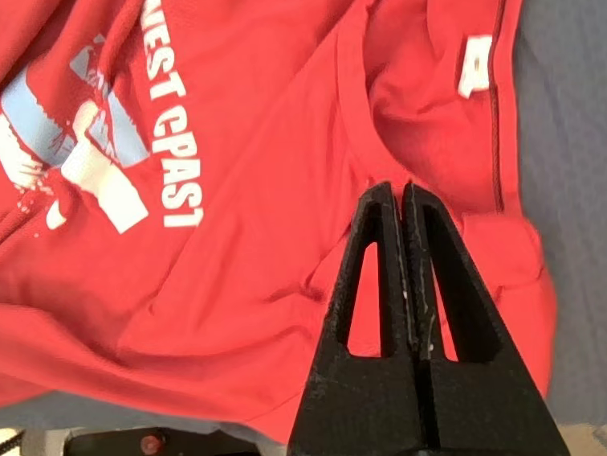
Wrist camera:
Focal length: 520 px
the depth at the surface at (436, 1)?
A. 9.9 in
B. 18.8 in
A. 9.9 in
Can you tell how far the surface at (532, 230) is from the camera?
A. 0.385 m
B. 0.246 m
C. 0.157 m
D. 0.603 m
B. 0.246 m
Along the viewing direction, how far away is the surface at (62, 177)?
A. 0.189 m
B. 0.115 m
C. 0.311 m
C. 0.311 m
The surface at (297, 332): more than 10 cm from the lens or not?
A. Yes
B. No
A. Yes
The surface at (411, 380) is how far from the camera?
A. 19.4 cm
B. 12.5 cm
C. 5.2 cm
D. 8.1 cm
D. 8.1 cm
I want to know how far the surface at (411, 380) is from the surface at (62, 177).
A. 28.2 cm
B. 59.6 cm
A. 28.2 cm
